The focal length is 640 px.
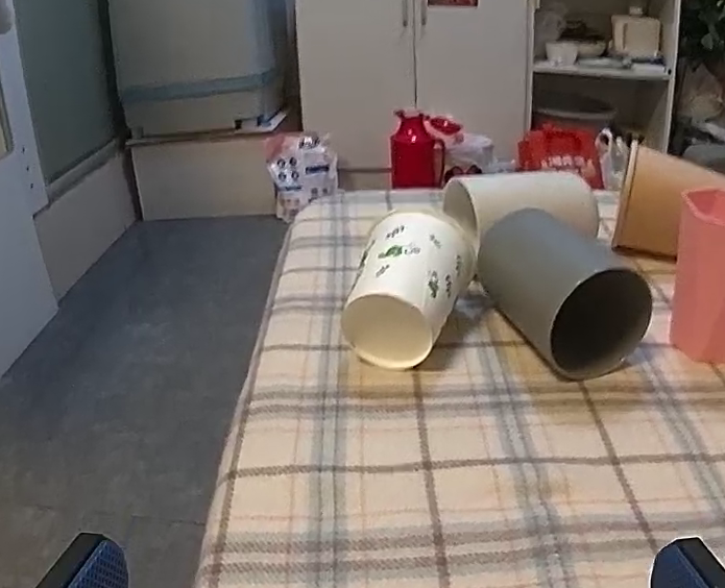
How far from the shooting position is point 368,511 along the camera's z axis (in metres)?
0.271

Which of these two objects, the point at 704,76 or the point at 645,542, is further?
the point at 704,76

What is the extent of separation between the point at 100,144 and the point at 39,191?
0.415 meters

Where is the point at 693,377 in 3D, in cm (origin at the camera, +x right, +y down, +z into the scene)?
(19.6, 4.6, 34.3)

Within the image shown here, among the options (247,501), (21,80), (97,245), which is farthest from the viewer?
(97,245)

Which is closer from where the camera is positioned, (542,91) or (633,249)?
(633,249)

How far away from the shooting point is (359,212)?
1.909 ft

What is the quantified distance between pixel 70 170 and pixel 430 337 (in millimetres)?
1640

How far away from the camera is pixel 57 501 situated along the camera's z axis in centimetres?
95.8

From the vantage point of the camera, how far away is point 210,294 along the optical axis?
157.3 centimetres

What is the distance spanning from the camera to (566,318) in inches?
15.19

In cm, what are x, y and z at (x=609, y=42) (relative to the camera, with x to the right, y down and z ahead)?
(81.5, -86.6, 193.6)

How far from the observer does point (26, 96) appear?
4.703 feet

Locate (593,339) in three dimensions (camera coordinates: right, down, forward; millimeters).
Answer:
(138, 26, 369)

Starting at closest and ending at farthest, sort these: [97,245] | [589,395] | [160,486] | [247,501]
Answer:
[247,501] → [589,395] → [160,486] → [97,245]

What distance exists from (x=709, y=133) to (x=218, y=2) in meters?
1.699

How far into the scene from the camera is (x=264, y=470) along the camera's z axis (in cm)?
29.6

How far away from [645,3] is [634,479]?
2102mm

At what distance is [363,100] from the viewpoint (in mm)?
1922

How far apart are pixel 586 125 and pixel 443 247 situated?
175.5 centimetres

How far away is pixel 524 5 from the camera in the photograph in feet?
5.712

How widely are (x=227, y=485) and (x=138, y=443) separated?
2.913 ft

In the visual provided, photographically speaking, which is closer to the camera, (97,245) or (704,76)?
(97,245)
